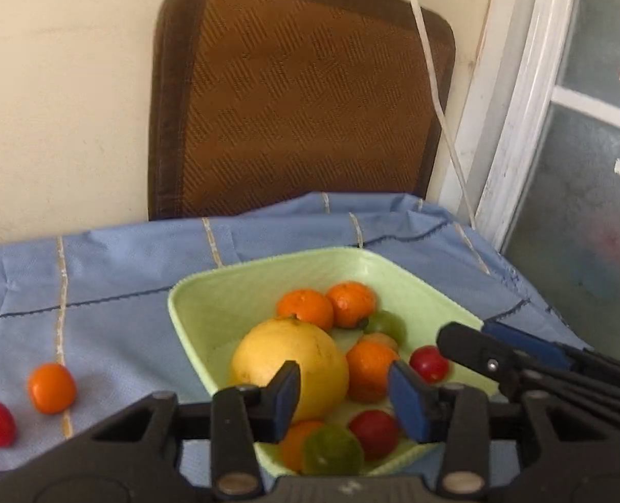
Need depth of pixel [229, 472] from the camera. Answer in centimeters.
About 6.2cm
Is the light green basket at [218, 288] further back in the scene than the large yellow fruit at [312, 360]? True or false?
True
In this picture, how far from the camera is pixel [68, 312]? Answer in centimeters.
About 27.3cm
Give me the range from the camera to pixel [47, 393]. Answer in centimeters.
About 17.4cm
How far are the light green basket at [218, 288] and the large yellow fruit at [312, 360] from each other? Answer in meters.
About 0.102m
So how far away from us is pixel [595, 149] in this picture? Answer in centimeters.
About 37.0cm
